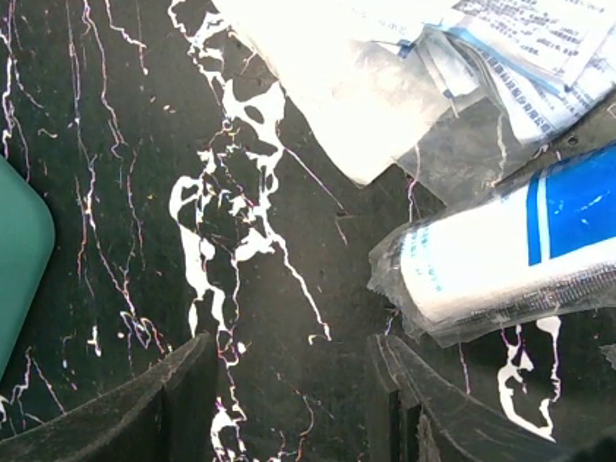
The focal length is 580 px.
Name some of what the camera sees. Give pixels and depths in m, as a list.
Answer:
- wrapped bandage roll (555, 240): 0.142 m

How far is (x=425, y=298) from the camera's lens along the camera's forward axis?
162 millimetres

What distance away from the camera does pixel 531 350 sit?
0.588 ft

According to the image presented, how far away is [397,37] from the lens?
148mm

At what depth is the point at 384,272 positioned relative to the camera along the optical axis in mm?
178

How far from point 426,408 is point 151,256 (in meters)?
0.189

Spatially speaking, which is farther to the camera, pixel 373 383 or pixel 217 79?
pixel 217 79

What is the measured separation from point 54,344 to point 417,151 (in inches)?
8.77

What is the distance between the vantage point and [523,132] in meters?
0.159

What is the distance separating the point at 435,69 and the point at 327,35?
0.046m

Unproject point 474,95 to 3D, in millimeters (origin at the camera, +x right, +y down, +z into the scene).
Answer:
(49, -39, 171)

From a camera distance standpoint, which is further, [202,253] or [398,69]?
[202,253]

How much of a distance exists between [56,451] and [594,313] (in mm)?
153

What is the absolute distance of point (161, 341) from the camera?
10.31 inches

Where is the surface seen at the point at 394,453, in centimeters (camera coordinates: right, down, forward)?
(1.5, 4.0, 9.9)

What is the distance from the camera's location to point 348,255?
0.207 meters

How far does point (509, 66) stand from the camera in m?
0.148

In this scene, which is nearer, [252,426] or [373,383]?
[373,383]
